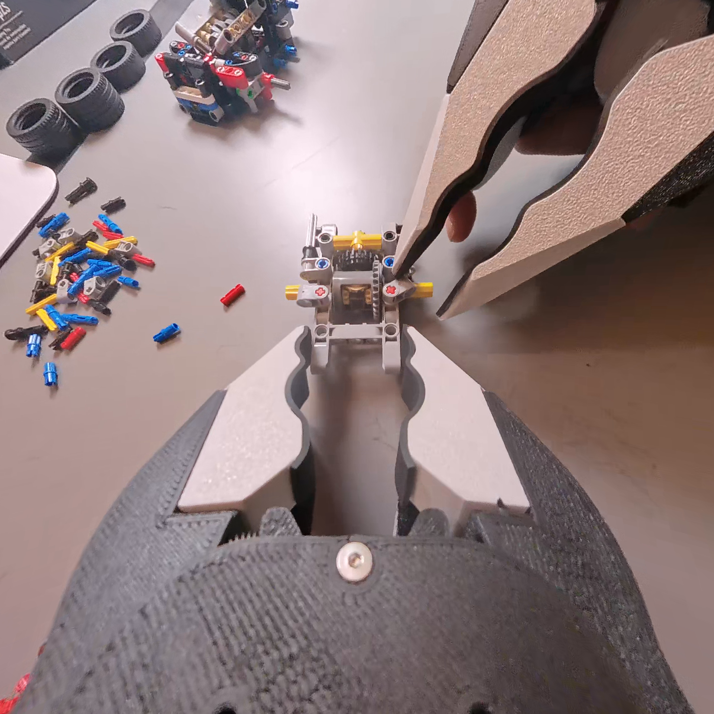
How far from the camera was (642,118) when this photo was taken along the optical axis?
81 millimetres

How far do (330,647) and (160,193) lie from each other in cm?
27.8

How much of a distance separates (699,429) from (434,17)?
0.320 meters

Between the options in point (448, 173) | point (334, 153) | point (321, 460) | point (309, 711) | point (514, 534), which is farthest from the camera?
point (334, 153)

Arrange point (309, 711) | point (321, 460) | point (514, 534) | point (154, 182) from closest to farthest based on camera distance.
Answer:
point (309, 711) < point (514, 534) < point (321, 460) < point (154, 182)

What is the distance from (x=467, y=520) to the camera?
6.3cm

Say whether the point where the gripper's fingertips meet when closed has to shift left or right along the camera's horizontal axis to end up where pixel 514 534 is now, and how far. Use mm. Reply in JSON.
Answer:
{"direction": "right", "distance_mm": 30}

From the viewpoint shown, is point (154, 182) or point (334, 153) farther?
point (154, 182)

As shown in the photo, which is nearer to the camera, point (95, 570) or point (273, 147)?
point (95, 570)

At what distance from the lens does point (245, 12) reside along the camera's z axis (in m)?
0.213

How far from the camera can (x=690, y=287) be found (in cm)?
14.0

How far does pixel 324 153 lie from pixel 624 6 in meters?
0.158

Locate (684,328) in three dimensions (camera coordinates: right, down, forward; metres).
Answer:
(0.148, -0.013, 0.135)

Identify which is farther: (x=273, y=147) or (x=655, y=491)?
(x=273, y=147)

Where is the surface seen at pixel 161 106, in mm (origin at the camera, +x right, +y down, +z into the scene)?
(-165, -211, 253)

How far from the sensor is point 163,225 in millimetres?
209

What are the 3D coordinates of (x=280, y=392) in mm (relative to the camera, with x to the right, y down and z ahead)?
(-24, 11, 92)

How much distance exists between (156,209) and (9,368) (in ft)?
0.458

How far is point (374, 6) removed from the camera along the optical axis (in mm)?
247

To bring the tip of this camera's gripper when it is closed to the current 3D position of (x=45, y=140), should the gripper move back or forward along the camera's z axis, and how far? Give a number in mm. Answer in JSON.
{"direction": "forward", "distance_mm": 88}

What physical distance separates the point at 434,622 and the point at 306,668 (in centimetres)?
1.9

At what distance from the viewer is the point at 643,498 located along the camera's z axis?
11.9cm

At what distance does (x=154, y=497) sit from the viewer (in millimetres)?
63

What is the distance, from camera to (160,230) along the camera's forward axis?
8.22 inches

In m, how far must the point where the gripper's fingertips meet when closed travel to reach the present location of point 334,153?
0.135

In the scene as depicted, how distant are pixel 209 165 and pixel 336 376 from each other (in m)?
0.192

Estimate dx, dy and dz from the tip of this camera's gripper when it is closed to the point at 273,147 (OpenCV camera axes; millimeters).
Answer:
(-60, -136, 63)
